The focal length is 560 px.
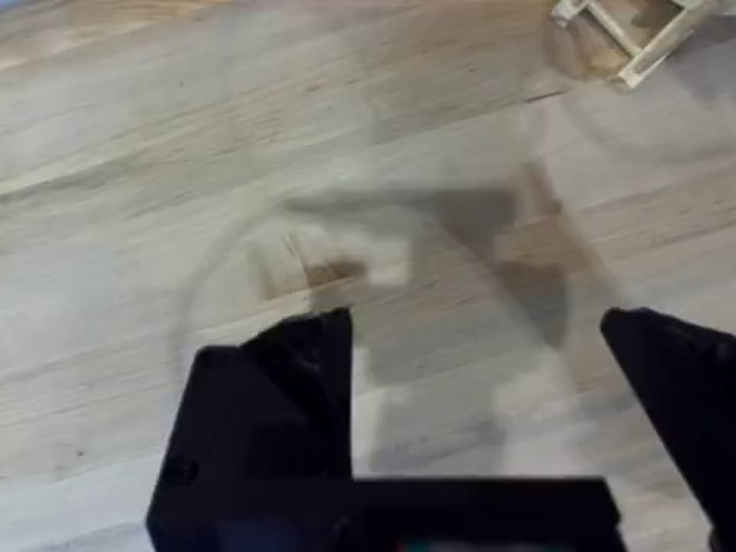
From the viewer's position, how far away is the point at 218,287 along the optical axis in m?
0.431

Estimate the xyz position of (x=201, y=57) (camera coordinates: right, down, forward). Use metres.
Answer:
(-0.128, -0.168, 0.427)

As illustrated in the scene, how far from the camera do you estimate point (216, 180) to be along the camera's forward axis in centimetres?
42.9

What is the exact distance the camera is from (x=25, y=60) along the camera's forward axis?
0.426m

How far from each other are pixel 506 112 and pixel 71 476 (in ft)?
1.450

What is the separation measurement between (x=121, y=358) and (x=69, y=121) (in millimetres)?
188

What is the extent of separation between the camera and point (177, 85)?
0.427m

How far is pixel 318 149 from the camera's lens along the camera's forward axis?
0.429 m

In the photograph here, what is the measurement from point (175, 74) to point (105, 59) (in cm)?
5.6

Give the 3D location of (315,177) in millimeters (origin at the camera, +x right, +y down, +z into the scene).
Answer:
(-41, -76, 430)

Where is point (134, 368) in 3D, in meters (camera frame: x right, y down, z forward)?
(-0.183, 0.073, 0.432)

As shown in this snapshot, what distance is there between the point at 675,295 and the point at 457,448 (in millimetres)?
203

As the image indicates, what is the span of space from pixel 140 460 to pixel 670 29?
51.4 cm

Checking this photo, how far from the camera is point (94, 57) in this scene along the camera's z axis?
1.399ft

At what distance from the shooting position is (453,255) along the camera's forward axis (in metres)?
0.432

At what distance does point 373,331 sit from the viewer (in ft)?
1.419

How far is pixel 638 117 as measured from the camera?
1.411 feet

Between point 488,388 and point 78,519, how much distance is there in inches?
13.35
